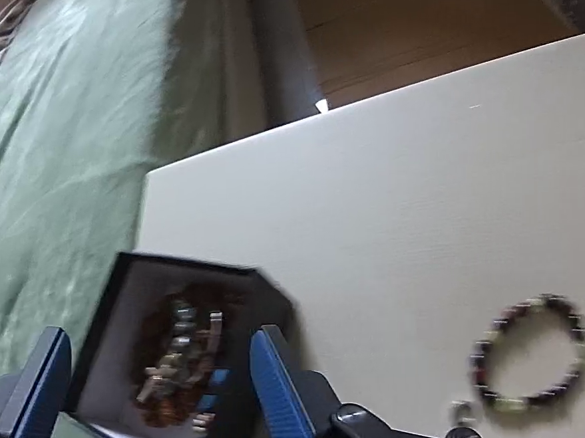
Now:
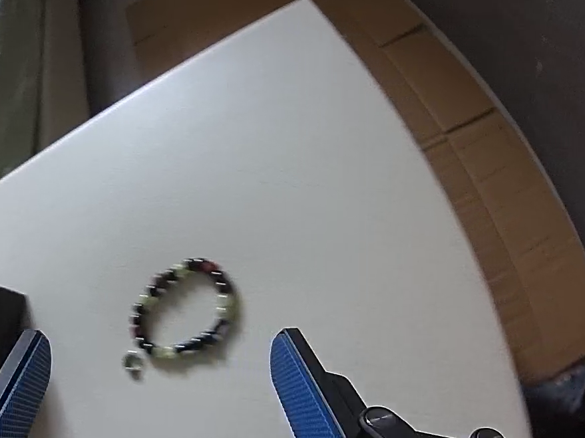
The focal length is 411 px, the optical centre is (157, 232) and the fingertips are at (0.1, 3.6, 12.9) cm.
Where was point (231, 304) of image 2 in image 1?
out of view
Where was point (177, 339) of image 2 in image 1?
[524, 390]
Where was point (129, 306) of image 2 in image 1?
[470, 342]
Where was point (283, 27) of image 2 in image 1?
[582, 58]
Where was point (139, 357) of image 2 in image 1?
[472, 407]
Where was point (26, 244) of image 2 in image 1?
[292, 233]
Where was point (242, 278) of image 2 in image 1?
out of view
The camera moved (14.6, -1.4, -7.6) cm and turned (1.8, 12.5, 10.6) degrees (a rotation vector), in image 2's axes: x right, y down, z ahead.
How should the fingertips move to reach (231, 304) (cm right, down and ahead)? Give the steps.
Same point in image 1: out of view, so can't triangulate
Depth ≈ 22.8 cm
Right of the camera = (x − centre x) × depth / focal length = (231 − 157) × 22.8 / 411 = 4.1 cm
Down from the camera = (y − centre y) × depth / focal length = (304 − 232) × 22.8 / 411 = 4.0 cm
From the fingertips = (right, down, depth) − fingertips = (4.1, 4.0, 22.8) − (0.1, 3.6, 12.9) = (4.0, 0.4, 9.9) cm
If I closed now, would that point be between the fingertips? no
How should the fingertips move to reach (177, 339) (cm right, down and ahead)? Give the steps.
Same point in image 1: (524, 390)
Lens distortion: too large to triangulate
Depth ≈ 23.8 cm
Right of the camera = (x − centre x) × depth / focal length = (177 − 157) × 23.8 / 411 = 1.2 cm
Down from the camera = (y − centre y) × depth / focal length = (339 − 232) × 23.8 / 411 = 6.2 cm
From the fingertips = (right, down, depth) − fingertips = (1.2, 6.2, 23.8) − (0.1, 3.6, 12.9) = (1.1, 2.6, 10.9) cm
If I closed now, would that point be between the fingertips? no
